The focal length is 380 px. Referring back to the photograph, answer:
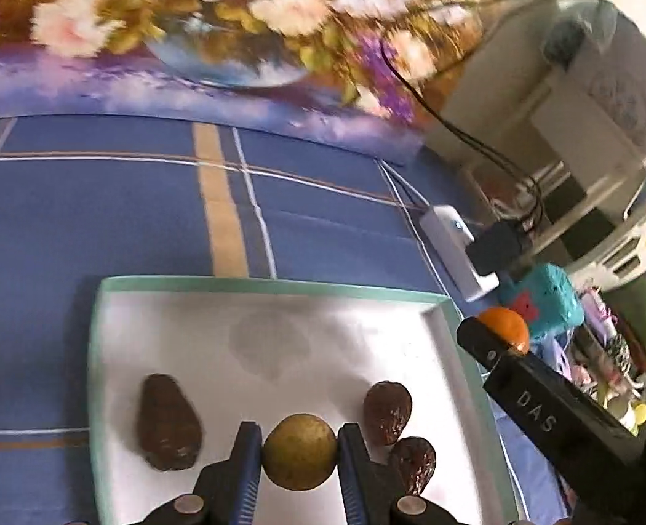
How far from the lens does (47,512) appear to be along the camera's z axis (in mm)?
126

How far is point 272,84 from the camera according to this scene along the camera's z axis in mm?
371

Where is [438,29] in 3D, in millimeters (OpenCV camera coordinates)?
(141, -287, 379)

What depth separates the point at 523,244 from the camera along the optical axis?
36.8cm

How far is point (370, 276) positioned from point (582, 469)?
0.878 feet

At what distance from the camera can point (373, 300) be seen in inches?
12.24

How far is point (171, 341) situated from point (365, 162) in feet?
1.136

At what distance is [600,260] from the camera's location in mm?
434

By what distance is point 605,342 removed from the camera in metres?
0.486

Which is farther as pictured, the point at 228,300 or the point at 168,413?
the point at 228,300

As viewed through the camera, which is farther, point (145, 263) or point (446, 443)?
point (446, 443)

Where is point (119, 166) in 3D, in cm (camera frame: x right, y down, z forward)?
(-16.9, -8.9, 28.2)

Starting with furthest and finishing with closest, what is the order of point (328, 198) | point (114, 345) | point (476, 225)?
1. point (476, 225)
2. point (328, 198)
3. point (114, 345)

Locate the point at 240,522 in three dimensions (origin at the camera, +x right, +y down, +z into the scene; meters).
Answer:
(-0.018, 0.056, 0.067)

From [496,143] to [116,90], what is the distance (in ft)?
1.979

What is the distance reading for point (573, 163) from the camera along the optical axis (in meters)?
0.488

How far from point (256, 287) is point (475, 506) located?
0.258 m

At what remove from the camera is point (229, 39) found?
1.044 ft

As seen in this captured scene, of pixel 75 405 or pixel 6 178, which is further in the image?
pixel 6 178

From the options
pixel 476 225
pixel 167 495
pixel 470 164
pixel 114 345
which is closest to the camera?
pixel 167 495

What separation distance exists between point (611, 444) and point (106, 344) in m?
0.251

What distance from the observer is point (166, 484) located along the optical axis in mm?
168

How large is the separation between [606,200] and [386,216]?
36.0 cm
